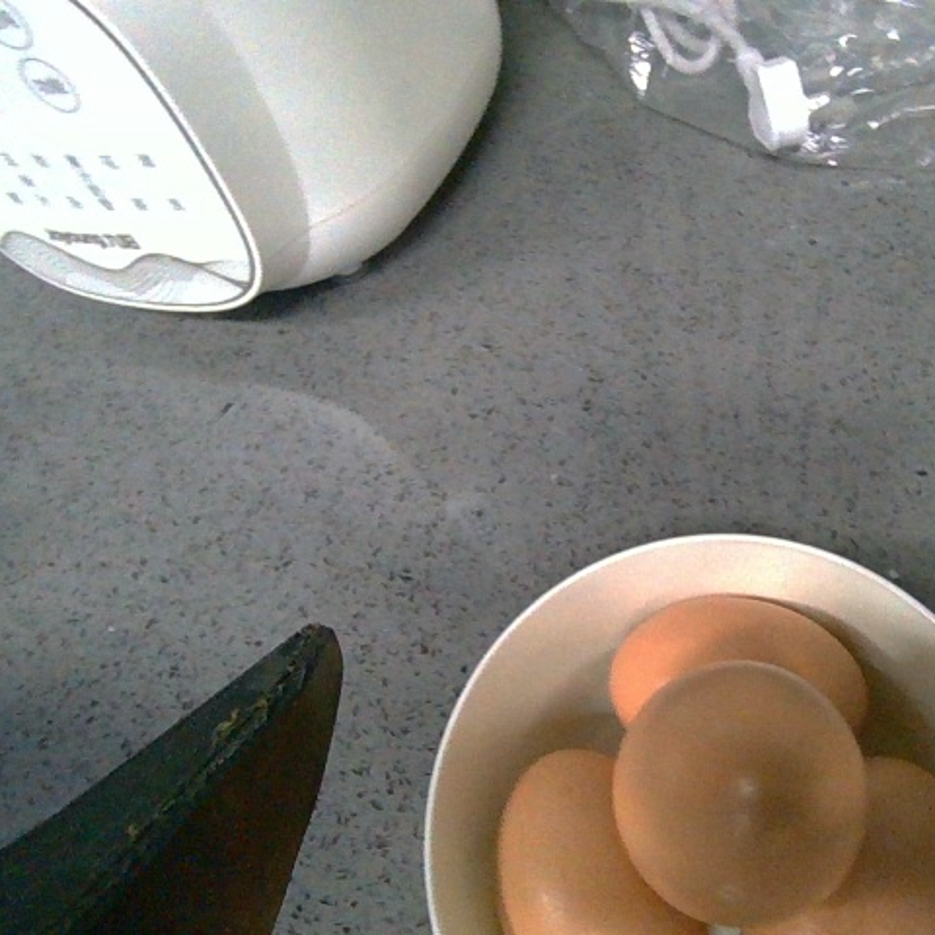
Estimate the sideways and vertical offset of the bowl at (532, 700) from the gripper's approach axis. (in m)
Left by 0.018 metres, then down by 0.066 metres
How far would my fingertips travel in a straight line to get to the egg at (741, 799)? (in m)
Around 0.038 metres
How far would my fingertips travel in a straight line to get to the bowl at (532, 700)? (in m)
Around 0.088 metres
